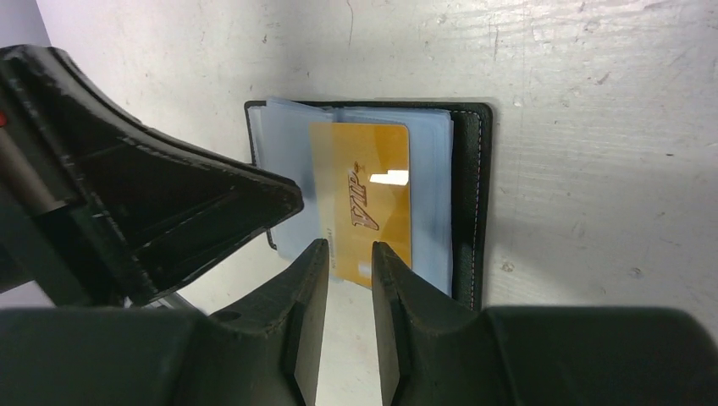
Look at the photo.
Given the gripper's current pointing direction, how far ahead of the fingertips is the gold credit card located at (360,193)? 3.7 cm
What is the lateral distance, with direction, from the gripper tips to the gold credit card located at (360,193)? Right: 0.5 cm
